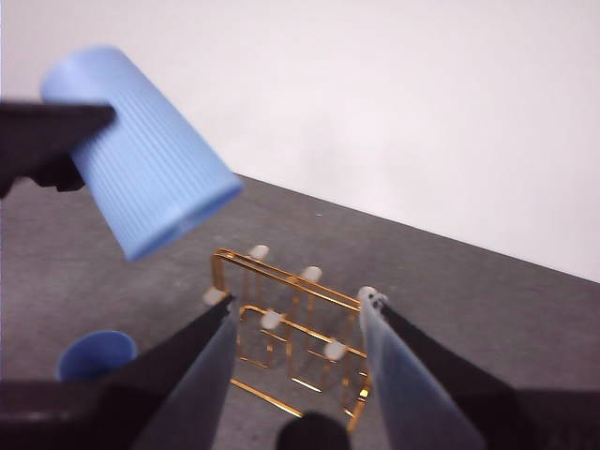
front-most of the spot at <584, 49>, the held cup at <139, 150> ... the held cup at <139, 150>
